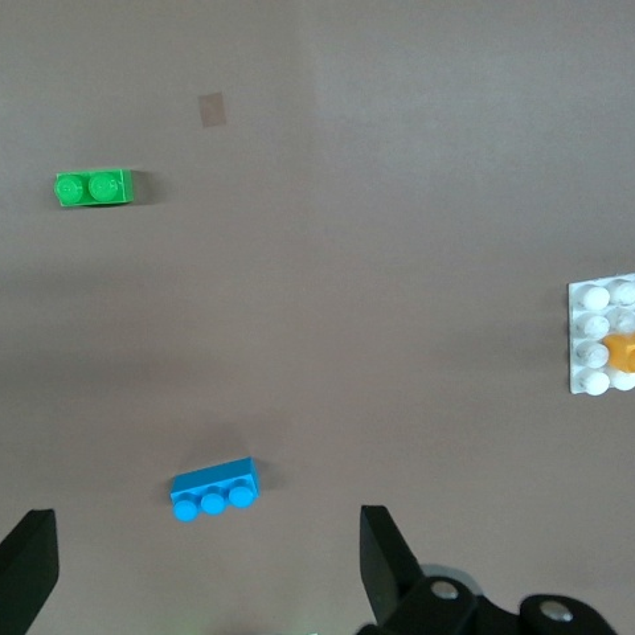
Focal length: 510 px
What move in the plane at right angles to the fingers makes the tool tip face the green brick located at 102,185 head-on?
11.9 centimeters left and 16.0 centimeters up.
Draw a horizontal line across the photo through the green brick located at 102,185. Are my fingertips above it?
No.
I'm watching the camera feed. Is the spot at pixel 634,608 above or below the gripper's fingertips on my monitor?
Below.
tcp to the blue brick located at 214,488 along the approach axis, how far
About 39.2 centimeters.
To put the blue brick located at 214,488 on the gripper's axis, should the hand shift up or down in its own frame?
Down.
